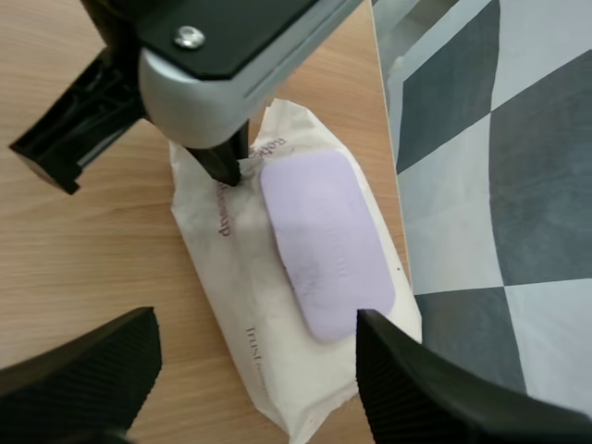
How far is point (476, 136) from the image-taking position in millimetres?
309

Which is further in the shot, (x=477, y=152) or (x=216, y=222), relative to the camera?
(x=477, y=152)

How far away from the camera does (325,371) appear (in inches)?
7.92

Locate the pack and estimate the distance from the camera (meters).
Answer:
(240, 314), 0.203 meters

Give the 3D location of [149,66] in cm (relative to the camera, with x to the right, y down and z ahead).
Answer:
(-3.4, -3.6, 8.0)

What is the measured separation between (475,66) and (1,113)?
368 mm

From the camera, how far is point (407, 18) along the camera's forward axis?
1.412 ft

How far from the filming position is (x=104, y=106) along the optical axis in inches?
4.51

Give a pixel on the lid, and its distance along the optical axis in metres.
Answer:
[325, 245], 0.207 metres

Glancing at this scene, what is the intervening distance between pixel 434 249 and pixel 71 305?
283 millimetres

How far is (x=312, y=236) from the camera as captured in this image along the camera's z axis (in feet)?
0.671

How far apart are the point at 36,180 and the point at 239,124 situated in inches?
7.16

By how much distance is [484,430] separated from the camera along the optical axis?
53mm

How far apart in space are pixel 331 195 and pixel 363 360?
126 mm

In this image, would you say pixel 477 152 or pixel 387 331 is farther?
pixel 477 152

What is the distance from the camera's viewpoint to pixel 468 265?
0.966ft

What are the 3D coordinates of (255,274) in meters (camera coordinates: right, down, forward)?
(-0.024, 0.027, 0.200)

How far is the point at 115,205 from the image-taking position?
0.755 ft

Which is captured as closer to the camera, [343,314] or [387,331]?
[387,331]
